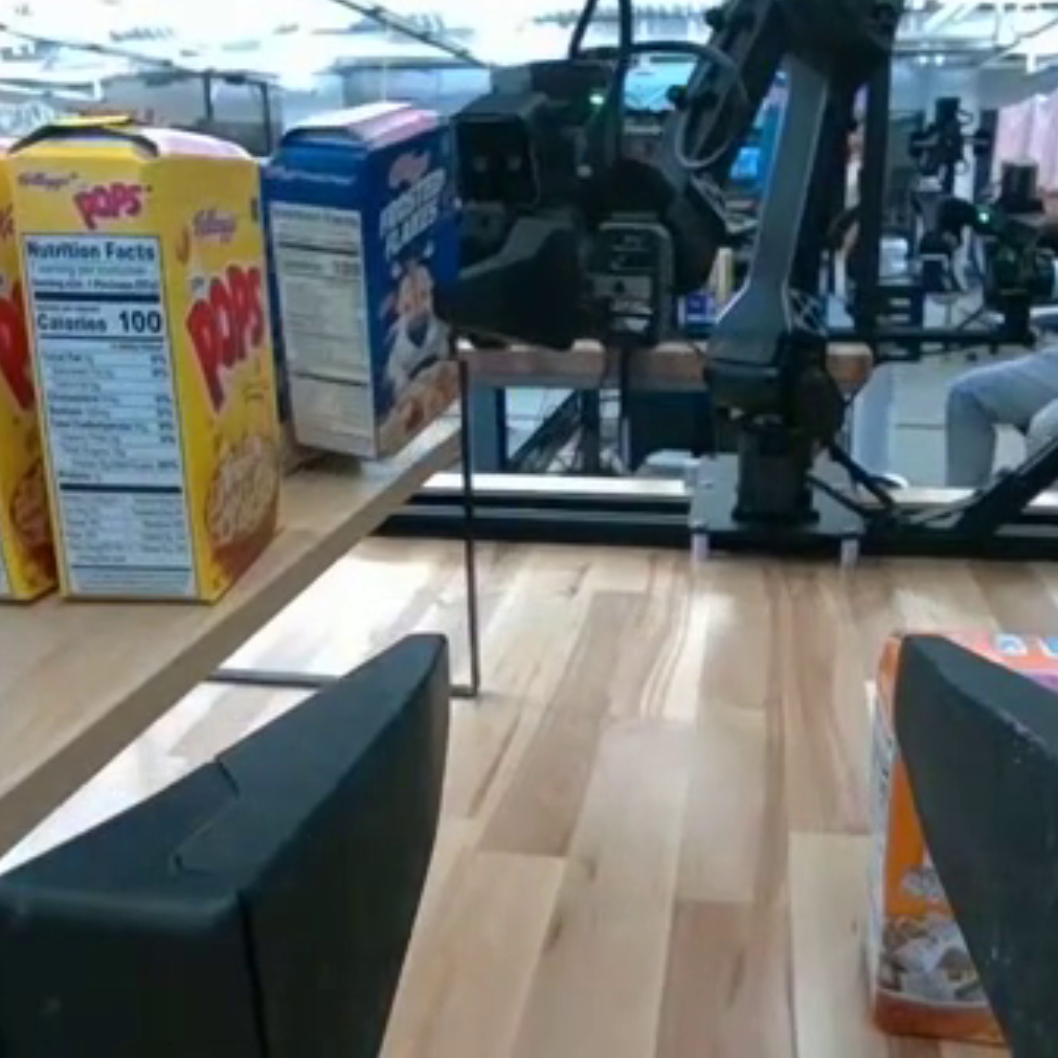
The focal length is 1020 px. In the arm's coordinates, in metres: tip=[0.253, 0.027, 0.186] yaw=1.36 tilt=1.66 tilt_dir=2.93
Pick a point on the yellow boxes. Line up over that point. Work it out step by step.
Yellow boxes: at (149, 359)
Going straight down, the gripper lands: below the image
Error right in the image ≈ -0.125 m
Error up in the image ≈ 0.158 m
Image right, in the arm's axes = (cos(yaw), sin(yaw)) = (cos(1.36), sin(1.36)) = (0.209, 0.978)
Image up, in the arm's axes = (-sin(yaw), cos(yaw)) = (-0.978, 0.209)
Move = error right · image right + error up · image up = -0.125 · (0.209, 0.978) + 0.158 · (-0.978, 0.209) = (-0.181, -0.089) m
New position = tip + move = (0.253, 0.027) + (-0.181, -0.089) = (0.072, -0.062) m
Distance to move = √((-0.181)² + (-0.089)²) = 0.202 m
Lined up to begin with (within 0.02 m)? 0.202 ≥ 0.02, so no
